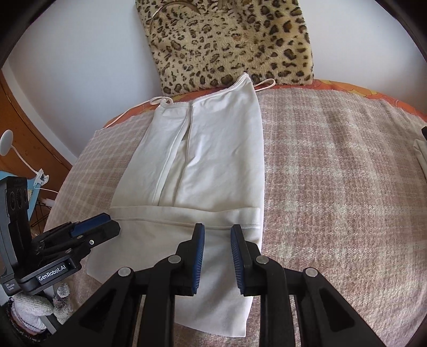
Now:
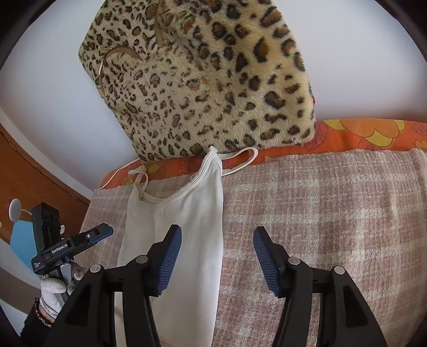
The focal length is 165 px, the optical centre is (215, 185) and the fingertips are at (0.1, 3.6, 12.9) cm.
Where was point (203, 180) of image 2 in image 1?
[239, 87]
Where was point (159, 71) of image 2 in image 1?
[213, 23]
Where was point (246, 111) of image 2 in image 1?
[271, 57]
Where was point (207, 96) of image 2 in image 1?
[244, 45]
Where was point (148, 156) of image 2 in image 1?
[175, 87]
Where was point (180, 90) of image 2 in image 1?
[225, 38]
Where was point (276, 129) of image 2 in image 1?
[289, 71]
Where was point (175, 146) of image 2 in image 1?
[207, 77]
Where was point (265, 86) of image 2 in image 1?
[285, 45]
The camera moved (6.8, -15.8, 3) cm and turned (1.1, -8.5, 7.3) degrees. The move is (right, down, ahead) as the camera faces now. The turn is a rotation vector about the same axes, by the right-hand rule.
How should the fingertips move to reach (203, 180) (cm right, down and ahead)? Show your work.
Same point in image 1: (239, 87)
Lens distortion: too large to triangulate
Depth by eye: about 20.0 cm
Right of the camera = (x - centre x) * depth / focal length = (203 - 215) * 20.0 / 165 = -1.5 cm
Down from the camera = (y - centre y) * depth / focal length = (180 - 185) * 20.0 / 165 = -0.6 cm
From the fingertips = (right, down, depth) - fingertips = (-1.5, -0.6, 20.0) - (0.1, 3.6, 12.9) = (-1.6, -4.2, 7.1) cm
Is that point where the fingertips would close? no
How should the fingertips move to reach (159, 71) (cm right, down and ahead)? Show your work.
Same point in image 1: (213, 23)
Lens distortion: noticeable, but triangulation still works here
With the camera's turn undone = (213, 23) rotated by (-1.1, 8.5, -7.3) degrees = (217, 29)
Disparity in x = 217 - 159 = 58 px
Pixels from centre = 217 - 215 = 2 px
Depth = (focal length * move right - pixels from centre * move ahead) / disparity = (165 * 6.8 - 2 * 3) / 58 = (1122 - 6) / 58 = 1116 / 58 = 19.2 cm
Right of the camera: about -8.3 cm
Down from the camera: about -17.0 cm
From the fingertips = (right, down, depth) - fingertips = (-8.3, -17.0, 19.2) - (0.1, 3.6, 12.9) = (-8.4, -20.6, 6.3) cm
Is that point where the fingertips would close? no
